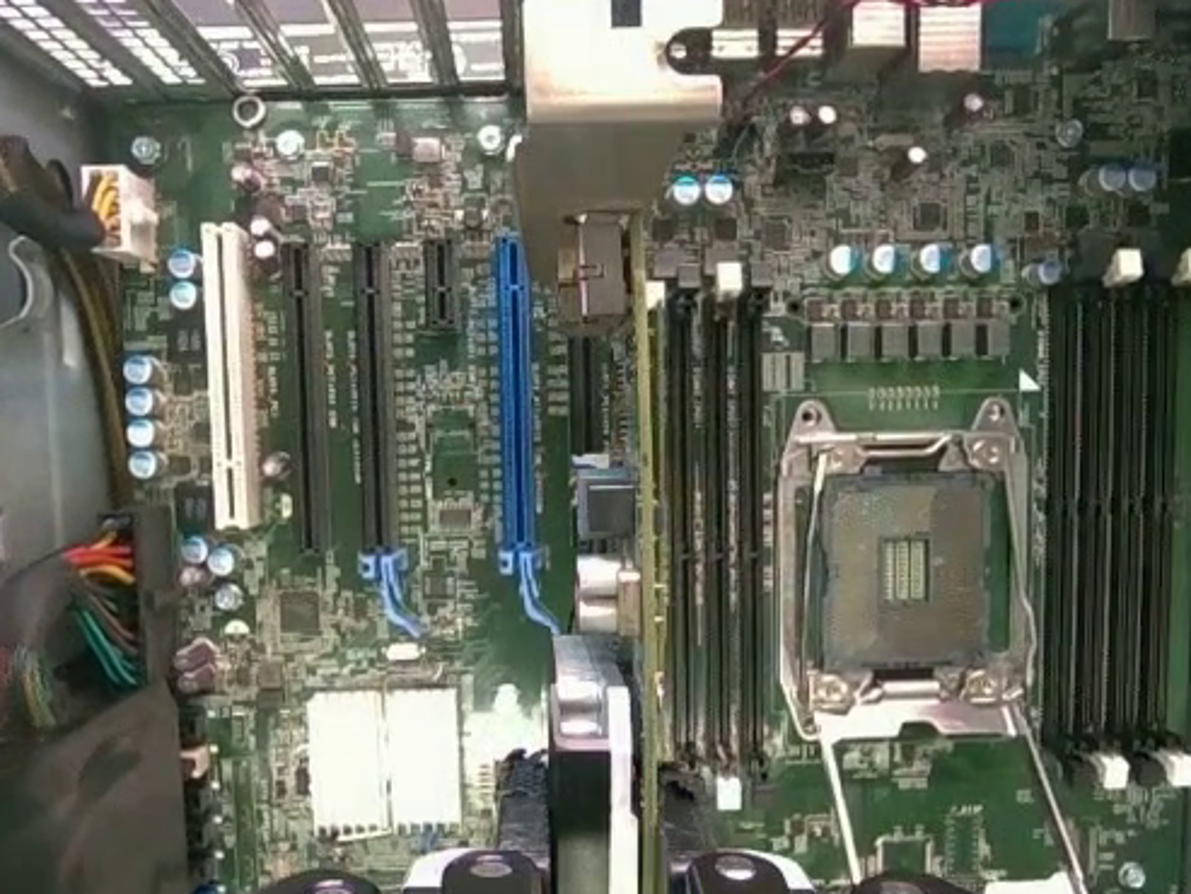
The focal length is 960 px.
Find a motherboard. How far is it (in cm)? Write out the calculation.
Location: (924, 310)
Endpoints: (137, 459), (1187, 480)
Apparent size = √((1187 - 137)² + (480 - 459)²) = 1050 px
Actual size ≈ 31.4 cm
Distance from the camera = focal length × actual size / apparent size = 960 × 31.4 / 1050 = 28.7 cm
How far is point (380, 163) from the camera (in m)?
0.276
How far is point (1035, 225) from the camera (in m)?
0.280
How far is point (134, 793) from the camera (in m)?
0.235
